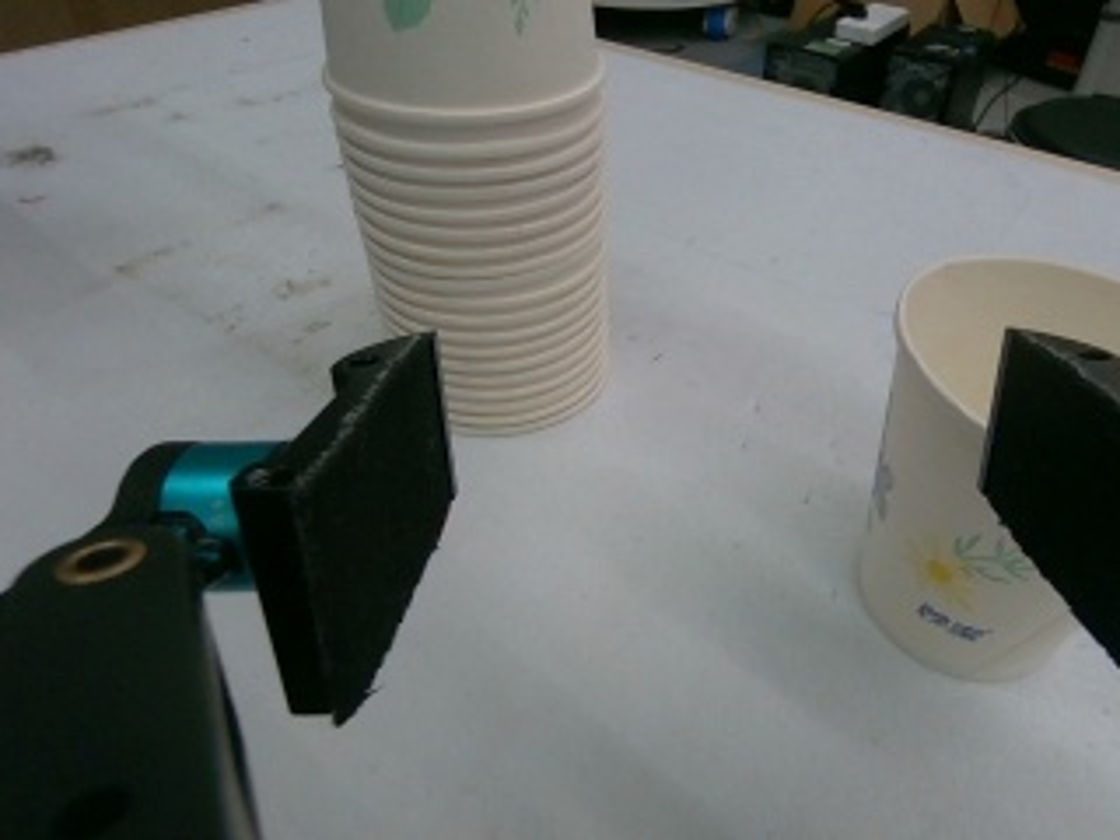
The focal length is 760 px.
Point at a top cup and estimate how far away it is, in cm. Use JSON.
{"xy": [428, 57], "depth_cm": 16.9}
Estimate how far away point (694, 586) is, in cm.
20.2
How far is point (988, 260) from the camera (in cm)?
17.8
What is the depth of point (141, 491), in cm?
8.0
